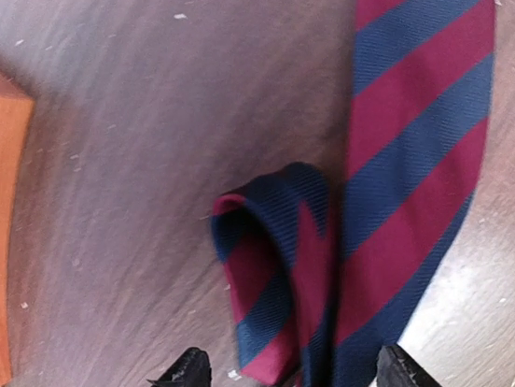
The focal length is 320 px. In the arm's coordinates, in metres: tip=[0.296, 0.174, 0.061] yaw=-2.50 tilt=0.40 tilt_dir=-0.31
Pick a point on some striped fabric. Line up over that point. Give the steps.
Striped fabric: at (330, 285)
Where the gripper would land: (317, 303)
Offset right in the image ≈ 0.009 m
Offset up in the image ≈ 0.018 m
Image right, in the arm's axes = (cos(yaw), sin(yaw)) = (cos(-2.50), sin(-2.50)) = (-0.801, -0.598)
Image up, in the arm's axes = (-sin(yaw), cos(yaw)) = (0.598, -0.801)
Move = offset right × image right + offset up × image up = 0.009 × (-0.801, -0.598) + 0.018 × (0.598, -0.801) = (0.004, -0.020) m
Target = tip + move = (0.296, 0.174) + (0.004, -0.020) = (0.300, 0.154) m
Length of the move = √(0.004² + (-0.020)²) = 0.02040 m
Lined up before the move (within 0.02 m)? 0.02040 ≥ 0.02, so no
